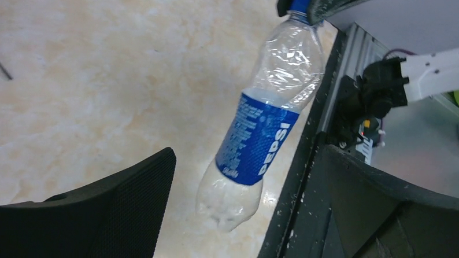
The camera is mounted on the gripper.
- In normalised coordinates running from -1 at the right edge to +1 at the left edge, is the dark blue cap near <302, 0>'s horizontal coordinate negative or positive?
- Negative
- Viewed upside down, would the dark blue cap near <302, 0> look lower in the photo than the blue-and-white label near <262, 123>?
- Yes
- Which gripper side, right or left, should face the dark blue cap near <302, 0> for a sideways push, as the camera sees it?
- Right
